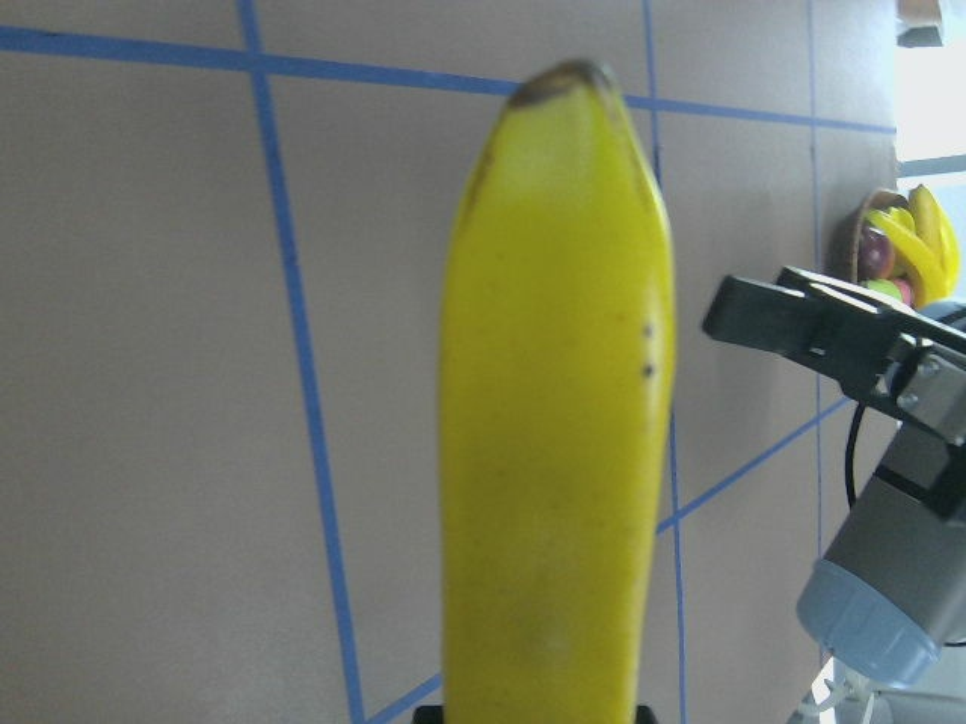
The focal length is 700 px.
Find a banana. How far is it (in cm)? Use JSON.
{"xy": [559, 331], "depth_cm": 11.5}
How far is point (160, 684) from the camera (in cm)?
34.9
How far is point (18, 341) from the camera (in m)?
0.296
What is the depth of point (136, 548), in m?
0.336
